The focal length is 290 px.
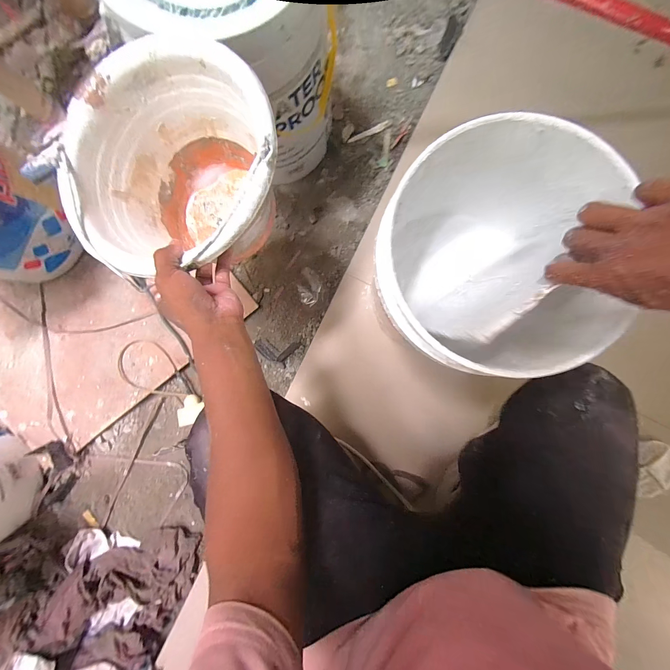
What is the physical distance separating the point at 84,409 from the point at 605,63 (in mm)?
1487

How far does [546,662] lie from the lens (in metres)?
0.182

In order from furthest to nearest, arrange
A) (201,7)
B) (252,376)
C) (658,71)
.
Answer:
(658,71) → (201,7) → (252,376)

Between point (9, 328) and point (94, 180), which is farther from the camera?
point (9, 328)

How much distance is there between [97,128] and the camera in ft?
1.128

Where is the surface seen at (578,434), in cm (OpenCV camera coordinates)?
(32.9, 13.4, 39.5)

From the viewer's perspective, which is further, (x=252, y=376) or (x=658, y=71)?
(x=658, y=71)

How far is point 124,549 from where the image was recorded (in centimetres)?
70.6

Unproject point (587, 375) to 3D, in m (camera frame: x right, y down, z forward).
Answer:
(0.352, 0.056, 0.408)

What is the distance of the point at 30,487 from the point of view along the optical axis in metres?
0.707

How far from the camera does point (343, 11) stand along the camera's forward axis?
67.5 centimetres

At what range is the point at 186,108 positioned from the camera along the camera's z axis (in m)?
0.380

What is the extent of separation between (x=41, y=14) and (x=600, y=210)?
1233mm

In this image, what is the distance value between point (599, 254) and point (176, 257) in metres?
0.378

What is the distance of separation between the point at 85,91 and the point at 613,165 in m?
0.591

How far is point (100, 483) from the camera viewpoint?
0.731m

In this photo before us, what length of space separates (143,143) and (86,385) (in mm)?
612

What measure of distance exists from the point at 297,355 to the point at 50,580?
2.547 feet

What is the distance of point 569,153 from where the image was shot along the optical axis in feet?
1.132

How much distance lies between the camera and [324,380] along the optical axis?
64.4 centimetres

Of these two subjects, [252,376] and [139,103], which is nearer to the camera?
[252,376]

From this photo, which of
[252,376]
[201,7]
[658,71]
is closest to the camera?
[252,376]

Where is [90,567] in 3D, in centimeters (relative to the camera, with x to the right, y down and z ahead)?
(-58.5, 55.6, 69.9)
